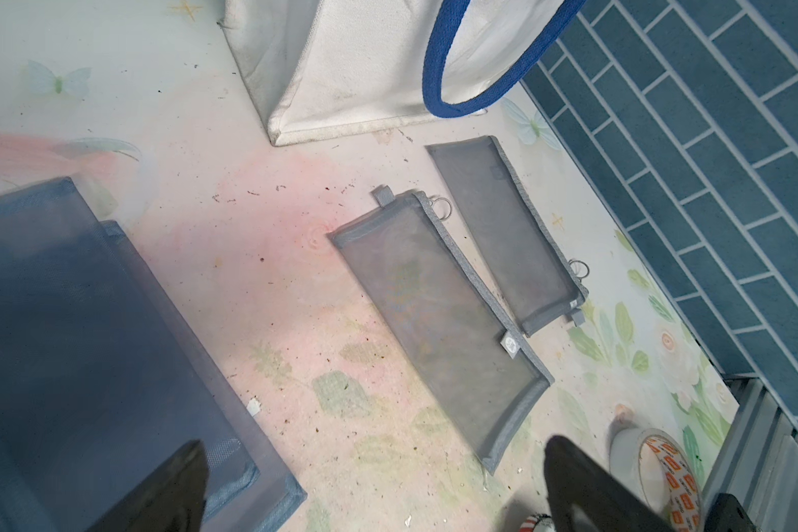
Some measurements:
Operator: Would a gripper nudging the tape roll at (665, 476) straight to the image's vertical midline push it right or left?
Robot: left
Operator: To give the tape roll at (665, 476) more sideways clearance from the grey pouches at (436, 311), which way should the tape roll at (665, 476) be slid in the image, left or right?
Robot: right
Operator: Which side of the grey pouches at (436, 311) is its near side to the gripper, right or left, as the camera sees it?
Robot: left
